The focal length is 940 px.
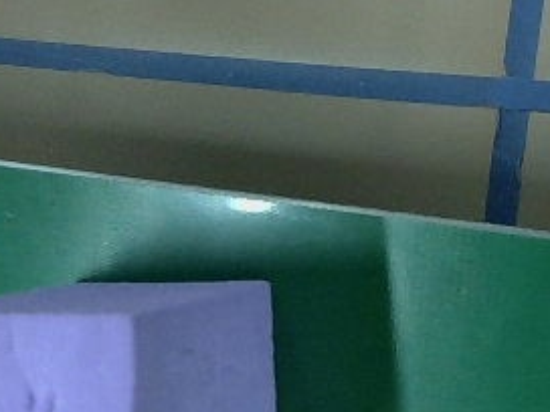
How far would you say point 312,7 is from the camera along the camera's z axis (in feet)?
0.988

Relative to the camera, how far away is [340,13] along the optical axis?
0.297 meters

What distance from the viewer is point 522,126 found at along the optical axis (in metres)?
0.273

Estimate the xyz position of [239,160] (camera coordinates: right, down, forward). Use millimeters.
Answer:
(-12, -15, 313)

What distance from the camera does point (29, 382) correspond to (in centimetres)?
20.2

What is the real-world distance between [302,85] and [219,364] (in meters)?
0.117

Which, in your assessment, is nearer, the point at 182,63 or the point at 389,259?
the point at 389,259

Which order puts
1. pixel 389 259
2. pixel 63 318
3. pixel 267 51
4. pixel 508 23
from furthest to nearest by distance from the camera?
pixel 267 51 > pixel 508 23 > pixel 389 259 > pixel 63 318

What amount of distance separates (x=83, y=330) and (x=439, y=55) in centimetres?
14.4

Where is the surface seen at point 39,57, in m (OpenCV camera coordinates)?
(-0.085, -0.054, 0.346)

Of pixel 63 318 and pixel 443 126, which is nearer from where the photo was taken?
pixel 63 318

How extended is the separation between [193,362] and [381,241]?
0.172 feet

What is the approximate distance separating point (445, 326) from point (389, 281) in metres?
0.017

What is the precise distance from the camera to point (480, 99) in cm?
27.8

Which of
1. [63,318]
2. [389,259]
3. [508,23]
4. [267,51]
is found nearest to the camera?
[63,318]

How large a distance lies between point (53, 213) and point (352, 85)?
0.327 feet

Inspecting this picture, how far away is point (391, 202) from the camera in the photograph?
0.291 m

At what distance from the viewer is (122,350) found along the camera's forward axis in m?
0.193

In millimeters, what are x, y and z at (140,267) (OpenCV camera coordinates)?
(-35, 16, 251)

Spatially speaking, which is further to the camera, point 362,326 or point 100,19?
point 100,19

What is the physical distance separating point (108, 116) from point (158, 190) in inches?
3.73

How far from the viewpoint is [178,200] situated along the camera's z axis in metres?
0.246

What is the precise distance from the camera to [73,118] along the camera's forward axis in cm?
34.1
